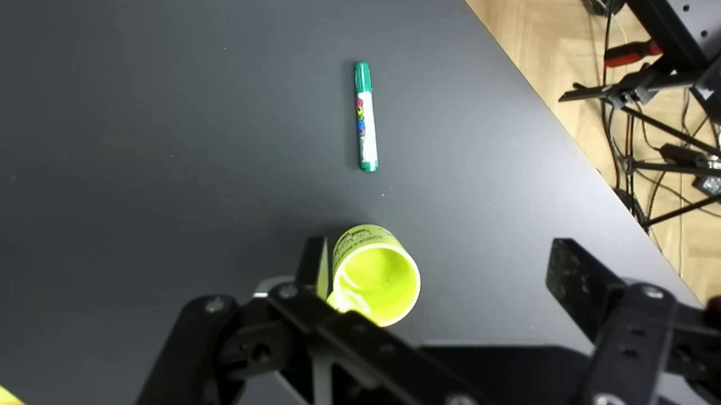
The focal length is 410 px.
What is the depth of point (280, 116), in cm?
46.3
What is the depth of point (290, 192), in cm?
47.8
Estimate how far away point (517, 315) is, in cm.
53.0
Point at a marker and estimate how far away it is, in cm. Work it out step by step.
Position in the image: (364, 89)
Edges: (362, 61), (370, 171)
Size in pixels = sqrt((370 - 362)**2 + (171 - 61)**2) = 110 px
Real size ~ 12.0 cm
Depth = focal length * real size / size in pixels = 410 * 12.0 / 110 = 44.7 cm
